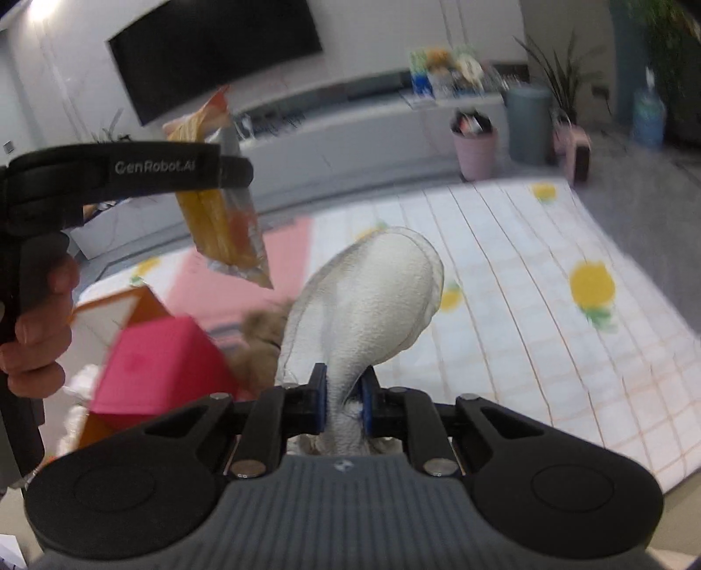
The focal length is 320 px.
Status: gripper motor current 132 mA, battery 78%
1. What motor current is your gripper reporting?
My gripper motor current is 132 mA.
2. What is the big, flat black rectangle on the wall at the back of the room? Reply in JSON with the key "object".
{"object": "television"}
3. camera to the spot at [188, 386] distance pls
0.28 metres
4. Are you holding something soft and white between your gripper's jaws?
Yes, there is a soft white cloth between my jaws.
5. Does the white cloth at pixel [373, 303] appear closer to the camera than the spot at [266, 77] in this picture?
yes
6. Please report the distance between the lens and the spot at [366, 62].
1.42 metres
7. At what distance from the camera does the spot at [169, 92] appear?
1.40 metres
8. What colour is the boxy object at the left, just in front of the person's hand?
Bright pink
